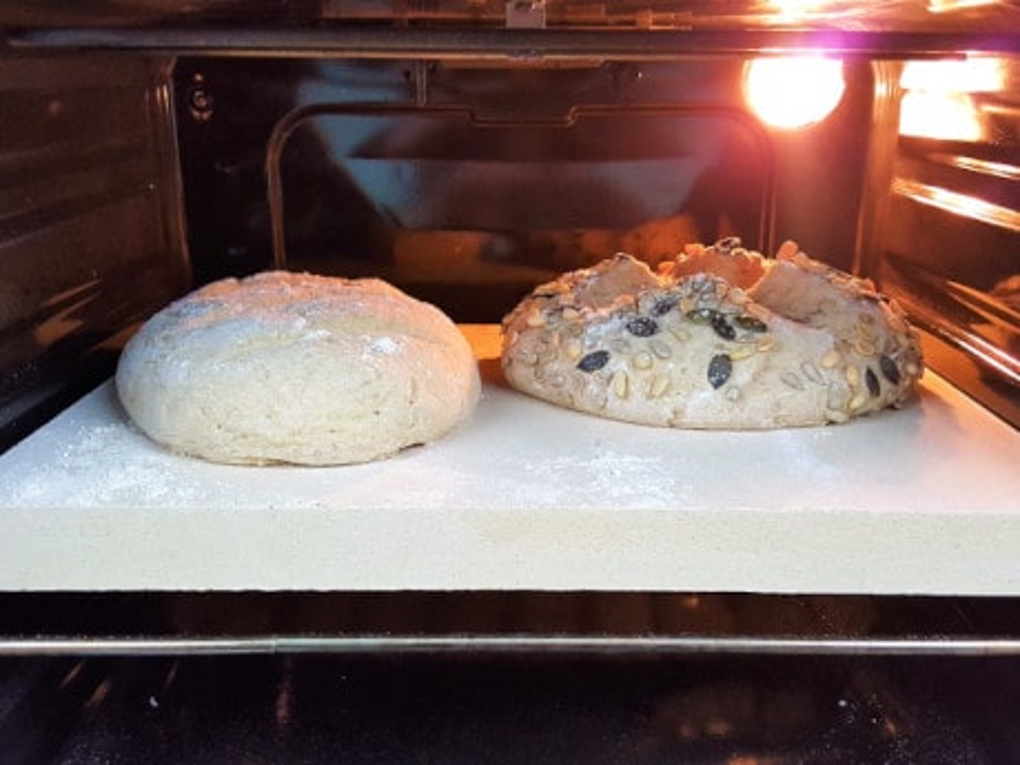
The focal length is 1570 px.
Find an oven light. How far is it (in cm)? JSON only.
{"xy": [792, 89], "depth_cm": 95.3}
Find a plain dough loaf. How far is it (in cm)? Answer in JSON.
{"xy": [298, 373], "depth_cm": 75.9}
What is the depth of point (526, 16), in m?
0.79
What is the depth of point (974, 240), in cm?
89.0
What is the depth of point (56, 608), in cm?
83.3
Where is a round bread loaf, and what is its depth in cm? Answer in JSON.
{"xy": [715, 342], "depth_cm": 81.2}
